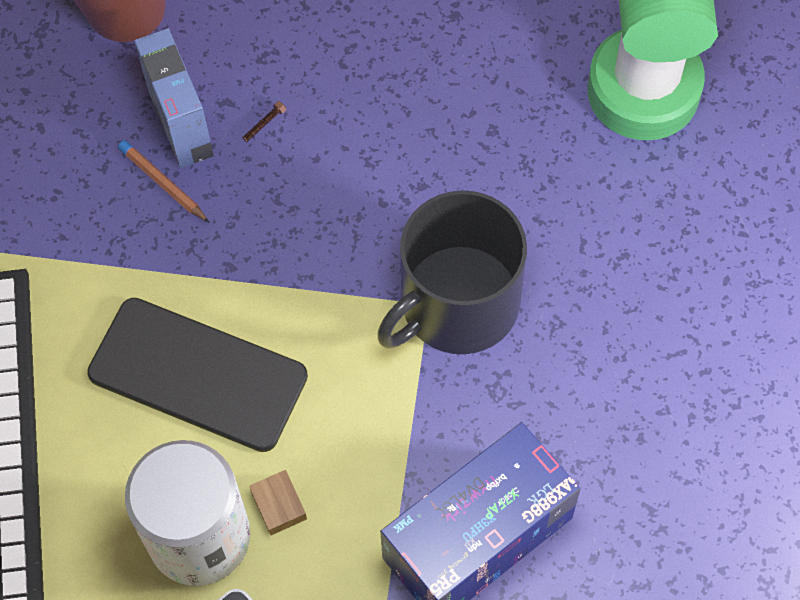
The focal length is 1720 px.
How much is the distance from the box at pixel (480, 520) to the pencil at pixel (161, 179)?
1.3 feet

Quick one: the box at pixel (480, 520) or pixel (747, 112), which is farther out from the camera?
pixel (747, 112)

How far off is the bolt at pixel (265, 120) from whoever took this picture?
4.5 feet

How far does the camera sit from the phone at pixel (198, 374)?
4.2 feet

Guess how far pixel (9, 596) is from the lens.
4.0 feet

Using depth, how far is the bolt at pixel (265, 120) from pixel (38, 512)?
1.2 feet

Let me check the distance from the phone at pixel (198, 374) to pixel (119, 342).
0.2 feet

